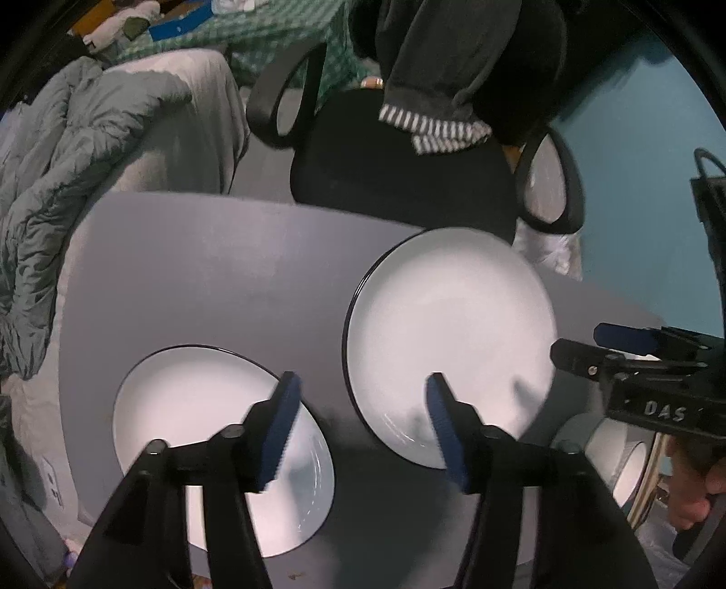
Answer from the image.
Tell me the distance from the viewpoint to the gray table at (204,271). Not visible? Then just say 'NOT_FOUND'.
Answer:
roughly 18.9 centimeters
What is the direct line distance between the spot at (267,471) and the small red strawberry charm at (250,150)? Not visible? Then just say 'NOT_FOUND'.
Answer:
NOT_FOUND
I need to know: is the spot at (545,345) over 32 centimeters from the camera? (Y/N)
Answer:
N
